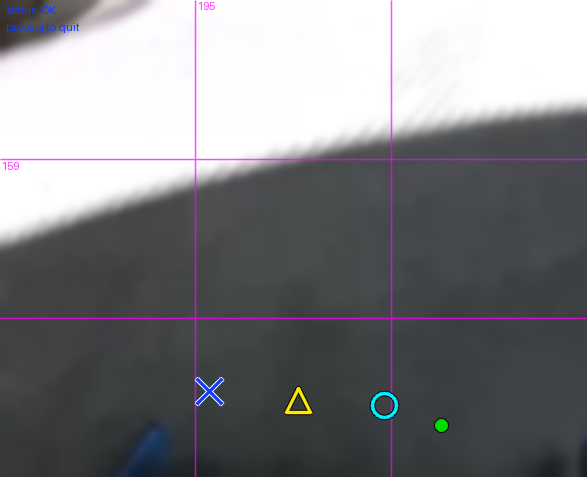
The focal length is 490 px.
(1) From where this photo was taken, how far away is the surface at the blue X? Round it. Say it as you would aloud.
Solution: seventeen centimetres
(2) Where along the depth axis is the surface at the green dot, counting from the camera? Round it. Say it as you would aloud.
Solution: fourteen centimetres
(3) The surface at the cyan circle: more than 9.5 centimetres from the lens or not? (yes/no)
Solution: yes
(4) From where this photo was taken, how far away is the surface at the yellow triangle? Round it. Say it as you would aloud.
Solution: sixteen centimetres
